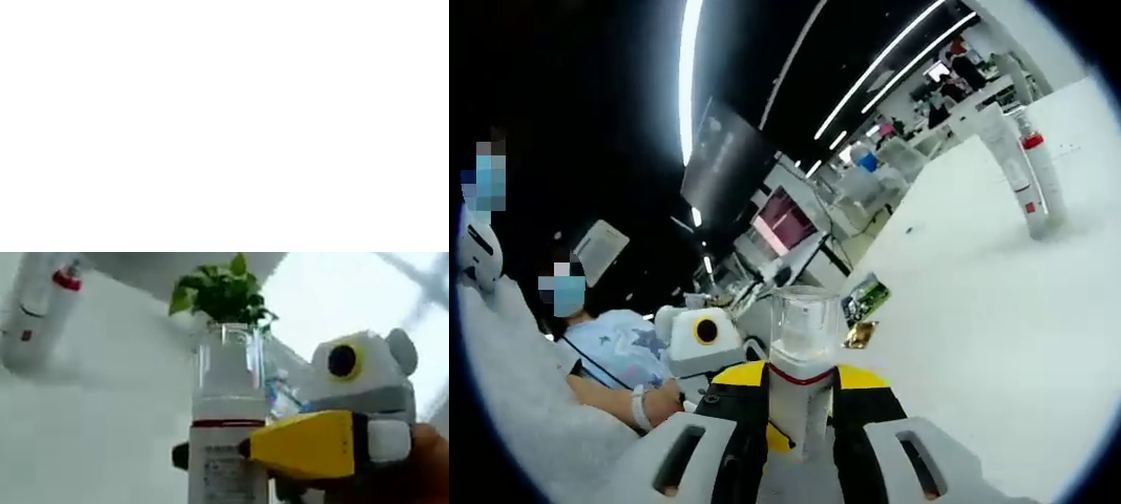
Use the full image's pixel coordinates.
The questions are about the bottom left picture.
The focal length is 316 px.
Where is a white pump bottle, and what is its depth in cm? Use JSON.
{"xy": [227, 479], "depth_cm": 10.0}
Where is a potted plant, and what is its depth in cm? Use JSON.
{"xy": [221, 297], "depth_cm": 106.6}
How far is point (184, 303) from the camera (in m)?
1.202
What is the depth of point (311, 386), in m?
0.223
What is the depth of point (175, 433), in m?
0.497
